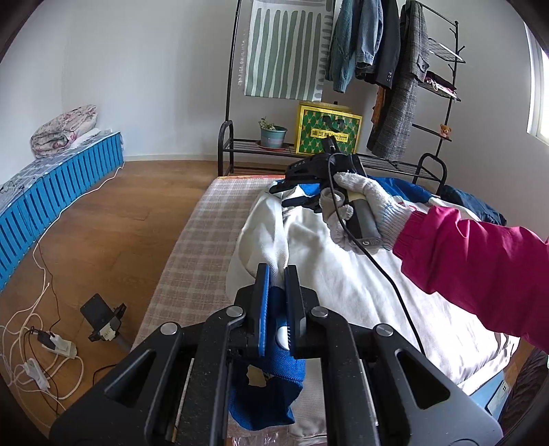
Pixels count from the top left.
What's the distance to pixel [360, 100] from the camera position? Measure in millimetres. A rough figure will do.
1149
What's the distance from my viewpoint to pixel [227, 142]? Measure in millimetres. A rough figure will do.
1184
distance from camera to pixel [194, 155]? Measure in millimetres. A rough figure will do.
1583
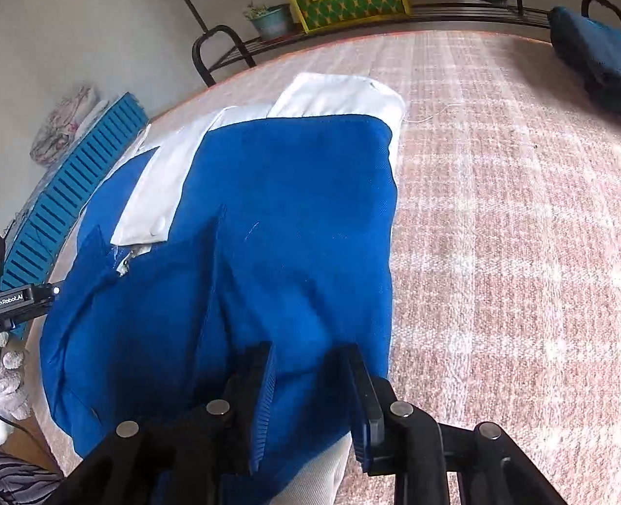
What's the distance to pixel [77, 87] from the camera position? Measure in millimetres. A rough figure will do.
1405
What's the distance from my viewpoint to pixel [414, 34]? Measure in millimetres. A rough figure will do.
327
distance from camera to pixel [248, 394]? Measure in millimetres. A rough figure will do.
78
